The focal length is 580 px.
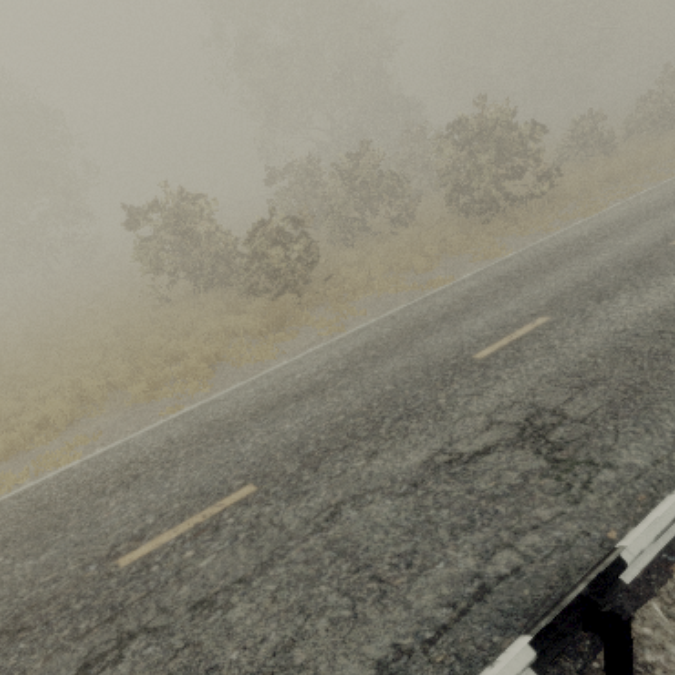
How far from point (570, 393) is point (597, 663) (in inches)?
154

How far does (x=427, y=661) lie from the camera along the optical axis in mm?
4012

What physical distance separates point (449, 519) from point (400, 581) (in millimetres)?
927

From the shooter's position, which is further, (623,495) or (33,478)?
(33,478)

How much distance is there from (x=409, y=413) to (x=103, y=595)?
4347 mm

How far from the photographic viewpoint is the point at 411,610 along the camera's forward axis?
4482 millimetres

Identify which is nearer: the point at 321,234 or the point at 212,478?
the point at 212,478

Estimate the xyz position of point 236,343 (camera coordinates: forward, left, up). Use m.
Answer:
(13.27, 2.35, -0.22)

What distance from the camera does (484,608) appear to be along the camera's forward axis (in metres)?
4.41

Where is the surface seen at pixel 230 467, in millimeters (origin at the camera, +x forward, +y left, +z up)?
(7280, 1390, -1711)

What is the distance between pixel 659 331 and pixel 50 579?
843 centimetres

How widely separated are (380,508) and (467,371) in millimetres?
3368

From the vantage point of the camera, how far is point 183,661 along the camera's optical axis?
429cm

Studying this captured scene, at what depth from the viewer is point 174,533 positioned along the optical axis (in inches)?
238

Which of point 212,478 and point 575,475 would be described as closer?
point 575,475

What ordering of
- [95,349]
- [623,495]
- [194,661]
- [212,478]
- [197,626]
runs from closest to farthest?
[194,661], [197,626], [623,495], [212,478], [95,349]

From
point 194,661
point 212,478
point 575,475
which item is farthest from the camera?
point 212,478

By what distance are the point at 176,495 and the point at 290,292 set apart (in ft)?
34.3

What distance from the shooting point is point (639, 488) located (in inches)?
217

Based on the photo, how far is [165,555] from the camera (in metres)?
5.69

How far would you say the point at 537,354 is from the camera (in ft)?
28.5
